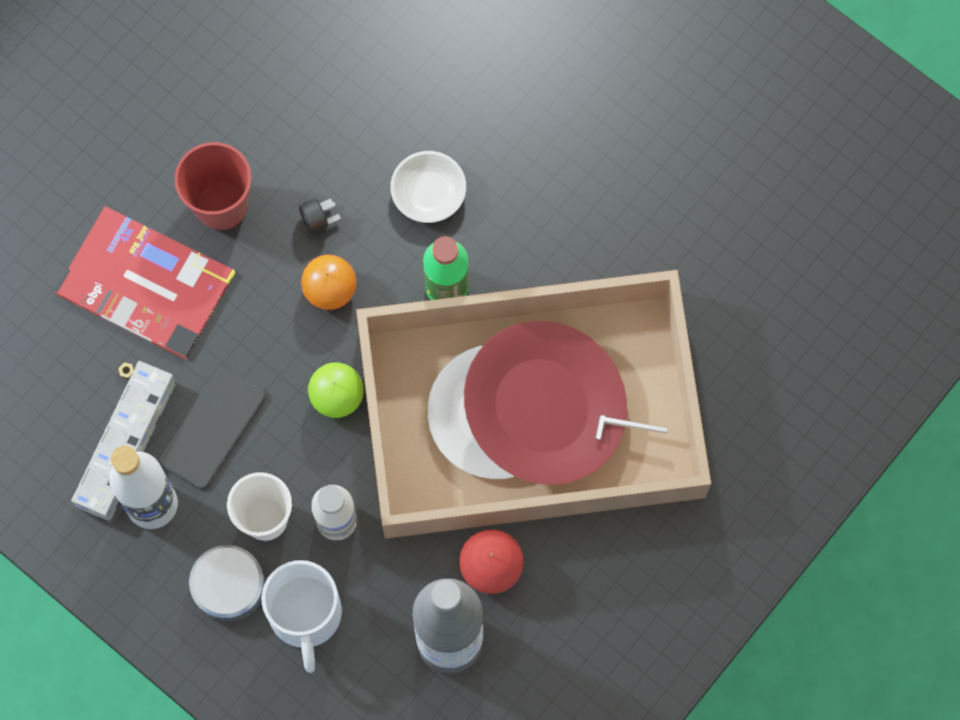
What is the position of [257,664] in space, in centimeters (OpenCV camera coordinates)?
(-25.8, 35.3, 284.5)

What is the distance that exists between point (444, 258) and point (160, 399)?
0.38 metres

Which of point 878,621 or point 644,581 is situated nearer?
point 644,581

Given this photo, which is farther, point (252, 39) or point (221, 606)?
point (252, 39)

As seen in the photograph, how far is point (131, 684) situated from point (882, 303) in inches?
51.82

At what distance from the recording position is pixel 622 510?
2893mm

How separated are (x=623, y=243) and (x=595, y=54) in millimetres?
249

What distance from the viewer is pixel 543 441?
113.59 inches

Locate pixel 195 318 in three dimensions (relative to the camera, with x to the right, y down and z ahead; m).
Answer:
(-0.341, -0.050, 2.948)

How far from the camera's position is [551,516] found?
2.89m

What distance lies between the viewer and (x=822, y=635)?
3639 millimetres

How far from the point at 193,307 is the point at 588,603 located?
1.940 feet

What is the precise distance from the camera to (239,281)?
297.1 cm

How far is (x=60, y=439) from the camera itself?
291.8cm

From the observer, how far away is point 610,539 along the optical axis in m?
2.88

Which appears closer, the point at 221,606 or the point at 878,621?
the point at 221,606

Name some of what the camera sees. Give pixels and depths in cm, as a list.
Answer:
- plug [317, 215]: 295.0 cm
- bowl [428, 186]: 299.9 cm

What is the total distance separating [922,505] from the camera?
3.69 m
